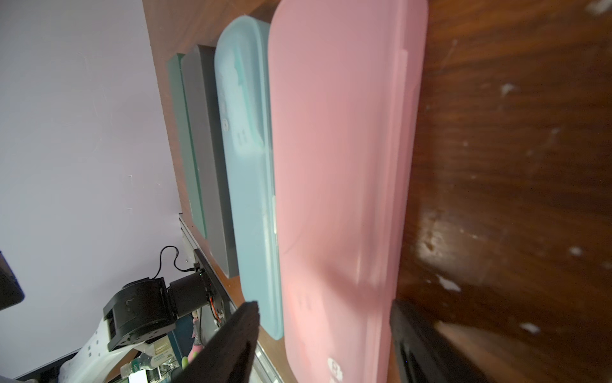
Input: What distance lies between the pink table case seen at column 337, row 165 and the tips of the gripper? Answer in cm.
Output: About 6.2 centimetres.
